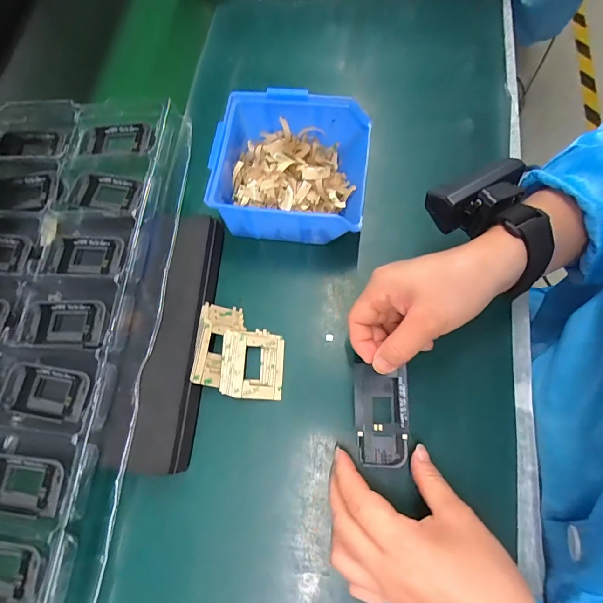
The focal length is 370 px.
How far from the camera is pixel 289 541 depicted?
11.28 inches

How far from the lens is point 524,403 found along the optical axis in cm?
30.6

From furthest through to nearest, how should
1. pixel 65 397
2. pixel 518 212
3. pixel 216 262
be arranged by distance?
pixel 216 262 > pixel 65 397 > pixel 518 212

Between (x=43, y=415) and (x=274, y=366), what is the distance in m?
0.179

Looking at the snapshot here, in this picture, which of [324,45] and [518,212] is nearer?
[518,212]

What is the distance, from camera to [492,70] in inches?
16.43

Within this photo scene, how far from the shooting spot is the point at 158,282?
1.046 feet

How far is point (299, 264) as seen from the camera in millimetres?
384

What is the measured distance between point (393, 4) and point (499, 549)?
598mm

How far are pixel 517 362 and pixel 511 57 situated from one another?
1.129ft

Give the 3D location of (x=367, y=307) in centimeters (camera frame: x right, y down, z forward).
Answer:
(5.0, 0.5, 27.7)

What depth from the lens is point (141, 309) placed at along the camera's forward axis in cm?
31.2

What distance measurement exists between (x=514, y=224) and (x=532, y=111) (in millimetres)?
1570

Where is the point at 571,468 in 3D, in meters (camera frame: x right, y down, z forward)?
(0.183, 0.113, 0.252)

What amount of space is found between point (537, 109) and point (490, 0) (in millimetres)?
1241

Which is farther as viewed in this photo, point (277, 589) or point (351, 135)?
point (351, 135)

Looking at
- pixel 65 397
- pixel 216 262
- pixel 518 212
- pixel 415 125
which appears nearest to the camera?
pixel 518 212

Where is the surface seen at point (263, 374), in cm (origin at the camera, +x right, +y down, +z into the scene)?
(-3.3, 6.4, 32.4)

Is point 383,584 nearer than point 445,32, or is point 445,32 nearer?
point 383,584

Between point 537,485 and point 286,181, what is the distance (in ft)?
1.060

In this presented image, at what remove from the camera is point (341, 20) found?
48.5 centimetres

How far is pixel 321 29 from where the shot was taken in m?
0.483

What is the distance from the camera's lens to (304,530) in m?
0.288
